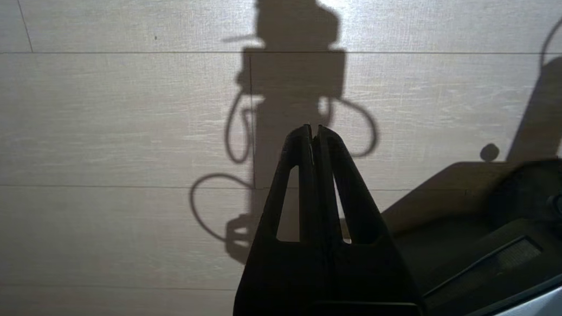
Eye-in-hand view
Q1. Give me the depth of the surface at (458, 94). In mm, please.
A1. 470 millimeters

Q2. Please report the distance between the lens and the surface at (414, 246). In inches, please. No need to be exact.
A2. 20 inches

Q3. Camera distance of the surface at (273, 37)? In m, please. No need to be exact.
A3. 0.44 meters

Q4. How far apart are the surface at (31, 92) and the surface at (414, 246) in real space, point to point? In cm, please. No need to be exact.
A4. 58 centimeters

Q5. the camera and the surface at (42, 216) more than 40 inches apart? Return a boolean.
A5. False

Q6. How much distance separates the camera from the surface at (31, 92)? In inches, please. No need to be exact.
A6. 19 inches

